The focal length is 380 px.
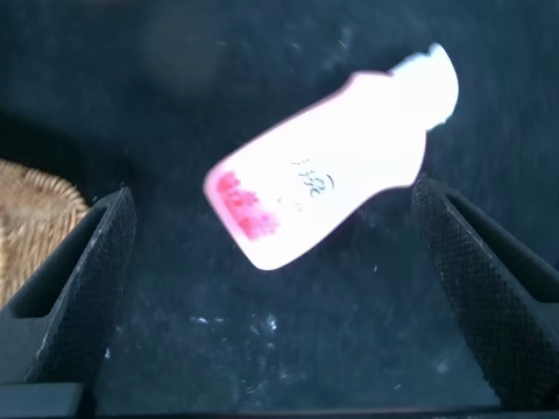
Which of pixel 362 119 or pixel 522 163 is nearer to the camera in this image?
pixel 362 119

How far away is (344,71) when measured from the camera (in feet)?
0.61

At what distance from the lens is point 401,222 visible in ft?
0.63

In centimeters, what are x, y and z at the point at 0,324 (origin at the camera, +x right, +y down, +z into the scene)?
(-5.3, 2.2, 6.7)

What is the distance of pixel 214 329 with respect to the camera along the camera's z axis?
7.66 inches

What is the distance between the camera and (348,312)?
0.639ft

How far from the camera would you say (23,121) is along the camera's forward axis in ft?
0.60

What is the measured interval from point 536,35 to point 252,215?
0.513 feet

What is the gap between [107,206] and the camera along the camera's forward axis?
10.1 centimetres

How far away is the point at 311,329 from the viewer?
19.5 cm

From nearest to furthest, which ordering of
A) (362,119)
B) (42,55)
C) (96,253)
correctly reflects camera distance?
(96,253) → (362,119) → (42,55)

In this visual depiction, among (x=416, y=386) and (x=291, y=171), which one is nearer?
(x=291, y=171)

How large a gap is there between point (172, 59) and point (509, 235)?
16.0 cm

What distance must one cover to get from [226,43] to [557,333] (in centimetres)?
16.9

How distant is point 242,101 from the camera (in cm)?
18.5

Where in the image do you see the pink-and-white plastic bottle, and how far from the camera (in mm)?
(326, 175), 162 mm

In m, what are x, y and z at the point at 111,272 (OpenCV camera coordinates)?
(-0.044, 0.017, 0.095)

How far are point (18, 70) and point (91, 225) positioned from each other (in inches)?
5.69
